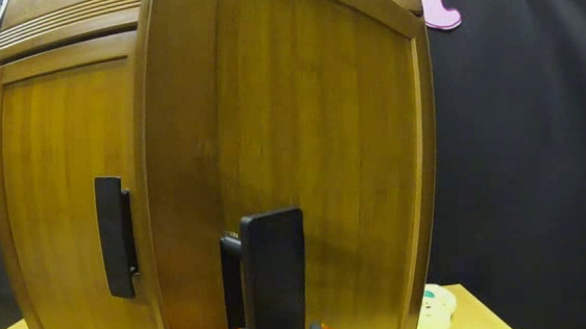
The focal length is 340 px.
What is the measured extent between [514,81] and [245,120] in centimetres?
99.0

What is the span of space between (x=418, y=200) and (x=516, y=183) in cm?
73.5

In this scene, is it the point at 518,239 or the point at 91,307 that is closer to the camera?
the point at 91,307

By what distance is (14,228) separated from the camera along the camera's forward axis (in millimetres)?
324

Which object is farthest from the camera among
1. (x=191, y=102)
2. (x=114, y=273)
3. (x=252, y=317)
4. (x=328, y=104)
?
(x=114, y=273)

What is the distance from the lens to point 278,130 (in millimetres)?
185

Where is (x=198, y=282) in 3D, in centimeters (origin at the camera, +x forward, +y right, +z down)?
(14.7, -4.6, 6.5)

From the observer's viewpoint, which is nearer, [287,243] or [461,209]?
[287,243]

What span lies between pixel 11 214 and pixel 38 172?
9.0cm

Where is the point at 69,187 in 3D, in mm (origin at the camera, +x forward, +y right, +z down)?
(326, -262, 27)

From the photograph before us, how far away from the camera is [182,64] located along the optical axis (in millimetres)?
141

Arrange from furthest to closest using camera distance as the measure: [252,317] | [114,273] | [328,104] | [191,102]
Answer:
[114,273]
[328,104]
[191,102]
[252,317]

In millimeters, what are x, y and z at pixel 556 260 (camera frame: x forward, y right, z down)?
(745, 822, 313)

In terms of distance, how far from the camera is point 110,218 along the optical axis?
29.5cm

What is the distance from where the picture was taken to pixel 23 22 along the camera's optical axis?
1.008ft

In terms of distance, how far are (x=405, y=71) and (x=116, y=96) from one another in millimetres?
300

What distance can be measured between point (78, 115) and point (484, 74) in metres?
0.98

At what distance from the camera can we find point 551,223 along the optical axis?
791 millimetres

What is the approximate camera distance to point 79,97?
319 millimetres

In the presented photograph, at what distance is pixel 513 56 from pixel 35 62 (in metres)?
1.15

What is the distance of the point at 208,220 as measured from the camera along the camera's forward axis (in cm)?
15.2

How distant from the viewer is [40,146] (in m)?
0.32

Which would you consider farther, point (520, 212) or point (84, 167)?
point (520, 212)
